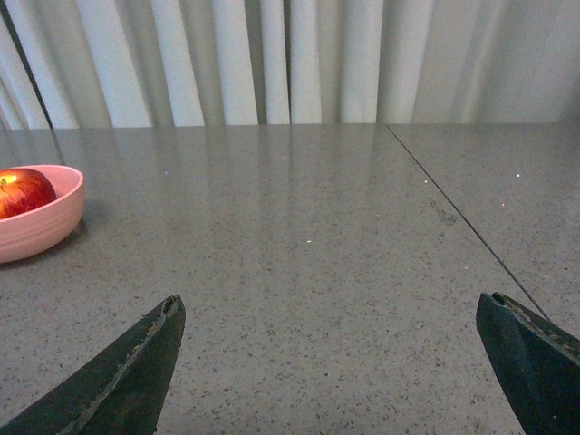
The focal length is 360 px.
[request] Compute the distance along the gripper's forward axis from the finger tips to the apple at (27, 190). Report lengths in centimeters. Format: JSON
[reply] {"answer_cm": 22}
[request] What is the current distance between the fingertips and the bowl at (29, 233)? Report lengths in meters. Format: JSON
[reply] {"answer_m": 0.29}
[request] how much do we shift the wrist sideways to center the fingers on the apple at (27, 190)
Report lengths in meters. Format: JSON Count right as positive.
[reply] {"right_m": -0.25}
